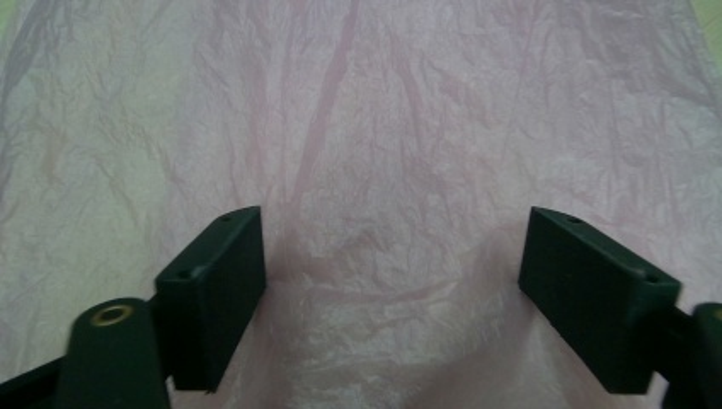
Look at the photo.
Prompt: How far from the camera would you say pixel column 77, row 164 is?
Response: 12.2 cm

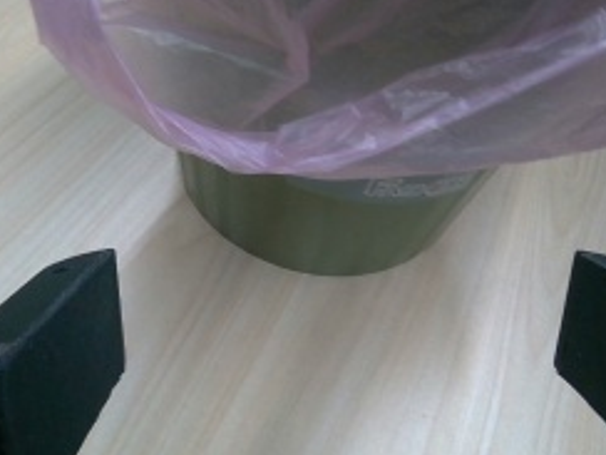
Prompt: How far from the camera would you say pixel column 530, row 369 is?
Response: 25.8 cm

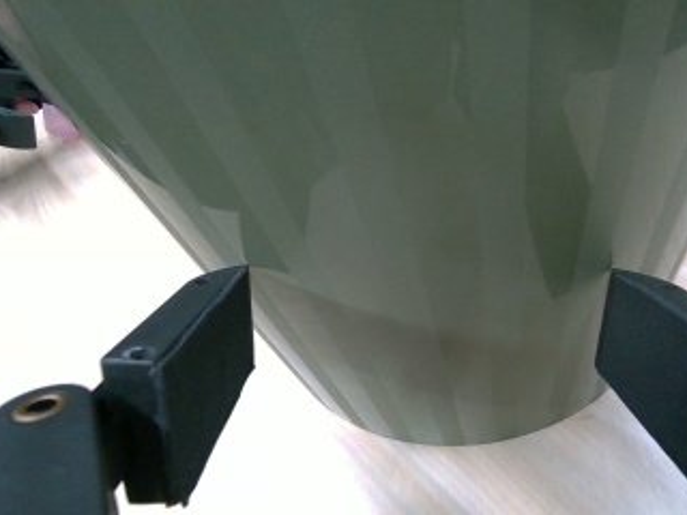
Prompt: How far from the camera would you say pixel column 627, row 189 is?
Response: 8.7 cm

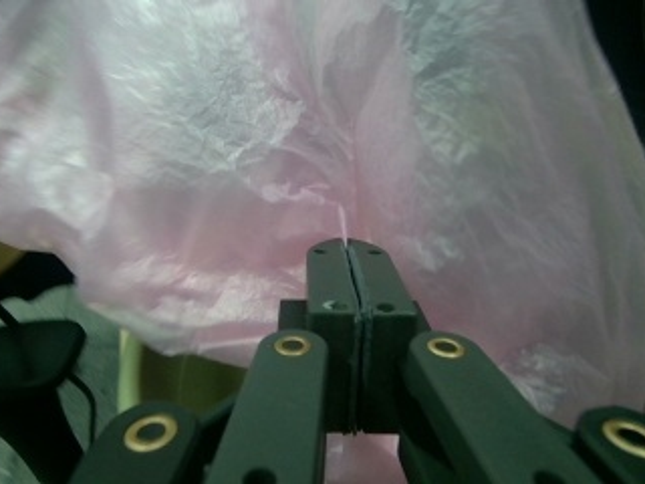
Prompt: How far from the camera would you say pixel column 502, row 279 is?
Response: 13.1 cm

